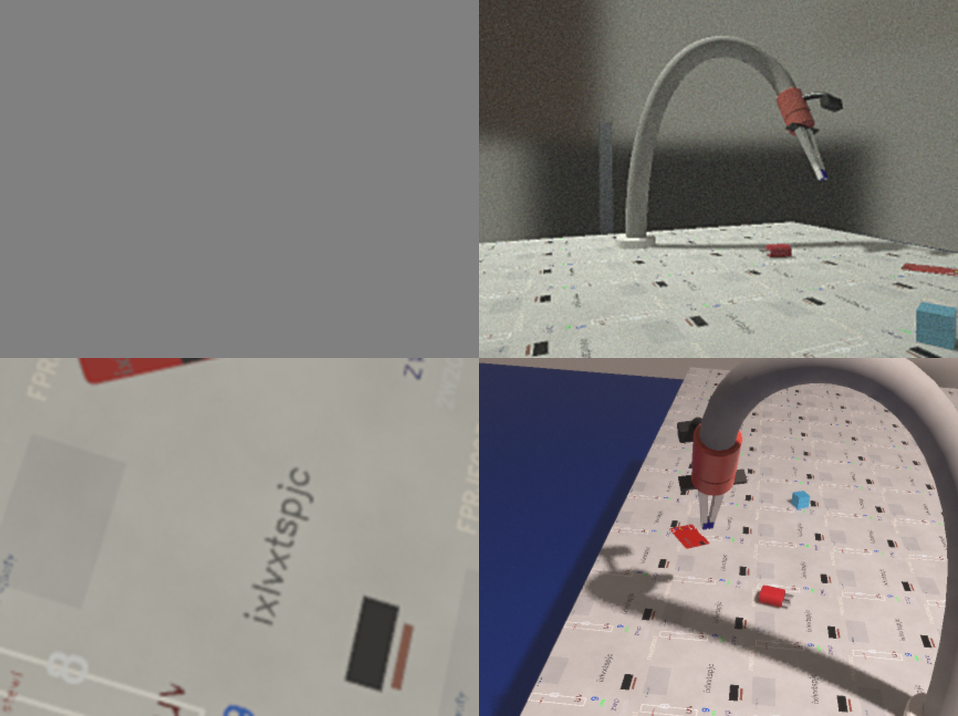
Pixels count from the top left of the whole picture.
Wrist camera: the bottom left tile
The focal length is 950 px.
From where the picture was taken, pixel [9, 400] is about 0.319m away.
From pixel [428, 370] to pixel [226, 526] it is 0.098m.
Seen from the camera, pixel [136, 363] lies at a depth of 0.333m.
